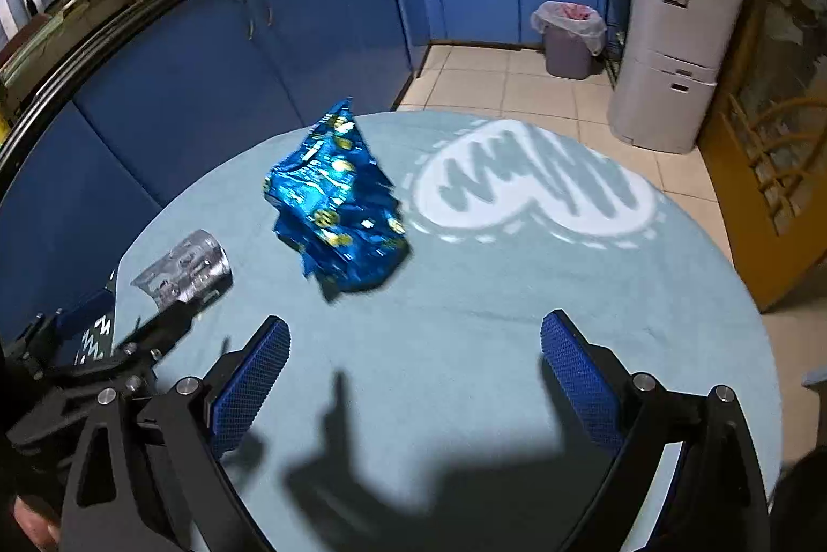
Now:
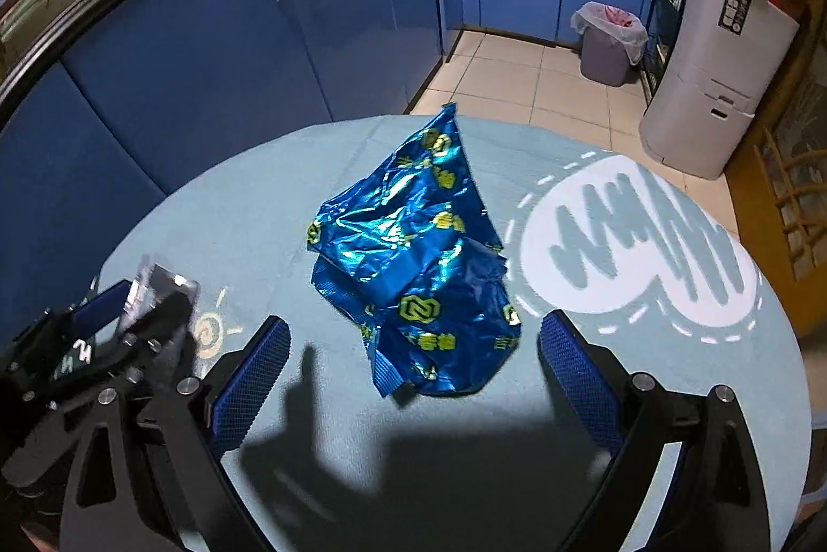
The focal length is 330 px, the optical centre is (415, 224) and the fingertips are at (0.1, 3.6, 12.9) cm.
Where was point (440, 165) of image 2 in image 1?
[340, 135]
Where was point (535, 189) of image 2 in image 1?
[431, 150]
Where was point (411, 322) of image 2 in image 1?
[322, 228]
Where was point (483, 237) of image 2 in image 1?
[373, 178]
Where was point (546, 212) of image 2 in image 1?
[437, 164]
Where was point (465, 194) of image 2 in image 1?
[359, 152]
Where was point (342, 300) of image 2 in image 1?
[290, 234]
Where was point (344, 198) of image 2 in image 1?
[283, 161]
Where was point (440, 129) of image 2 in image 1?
[338, 113]
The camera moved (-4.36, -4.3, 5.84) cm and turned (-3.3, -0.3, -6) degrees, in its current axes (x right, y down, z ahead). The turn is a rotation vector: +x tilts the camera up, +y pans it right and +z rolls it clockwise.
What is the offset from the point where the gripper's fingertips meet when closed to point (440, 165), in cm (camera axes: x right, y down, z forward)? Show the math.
Same point in image 1: (340, 135)
Lens distortion: small
Without the rotation = (340, 135) rotated by (3.3, 0.3, 6) degrees = (351, 107)
Parallax in x = 351 - 440 = -89 px
Pixels from centre = 351 - 415 = -64 px
Depth = (focal length × move right - pixels from centre × move ahead) / parallax = (330 × (-4.36) - (-64) × 5.84) / (-89) = (-1438.8 - (-373.76)) / (-89) = -1065.04 / (-89) = 12.0 cm
Right of the camera = (x - centre x) × depth / focal length = (440 - 415) × 12.0 / 330 = 0.9 cm
Down from the camera = (y - centre y) × depth / focal length = (165 - 224) × 12.0 / 330 = -2.1 cm
From the fingertips = (right, down, depth) - fingertips = (0.9, -2.1, 12.0) - (0.1, 3.6, 12.9) = (0.8, -5.7, -0.9) cm
Between the fingers? no
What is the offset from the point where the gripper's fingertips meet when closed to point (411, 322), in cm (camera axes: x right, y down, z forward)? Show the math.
Same point in image 1: (322, 228)
Lens distortion: small
Without the rotation = (322, 228) rotated by (3.3, 0.3, 6) degrees = (325, 199)
Parallax in y = 199 - 322 = -123 px
Pixels from centre = 199 - 224 = -25 px
Depth = (focal length × move down - pixels from centre × move ahead) / parallax = (330 × (-4.3) - (-25) × 5.84) / (-123) = (-1419 - (-146)) / (-123) = -1273 / (-123) = 10.3 cm
Right of the camera = (x - centre x) × depth / focal length = (411 - 415) × 10.3 / 330 = -0.1 cm
Down from the camera = (y - centre y) × depth / focal length = (322 - 224) × 10.3 / 330 = 3.1 cm
From the fingertips = (right, down, depth) - fingertips = (-0.1, 3.1, 10.3) - (0.1, 3.6, 12.9) = (-0.2, -0.5, -2.6) cm
Between the fingers? maybe
